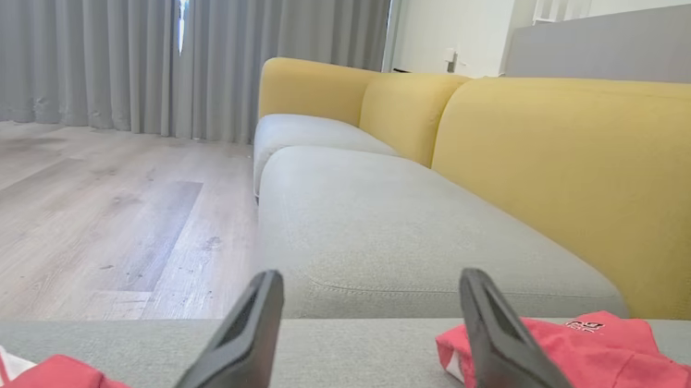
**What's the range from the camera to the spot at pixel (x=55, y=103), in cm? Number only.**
327.9

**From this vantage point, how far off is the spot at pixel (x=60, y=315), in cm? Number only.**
100.9

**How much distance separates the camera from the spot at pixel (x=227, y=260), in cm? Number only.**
142.5

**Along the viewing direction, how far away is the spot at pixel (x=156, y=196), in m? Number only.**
1.973

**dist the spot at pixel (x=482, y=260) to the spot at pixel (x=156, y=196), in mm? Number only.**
1644

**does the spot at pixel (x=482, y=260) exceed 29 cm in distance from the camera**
yep

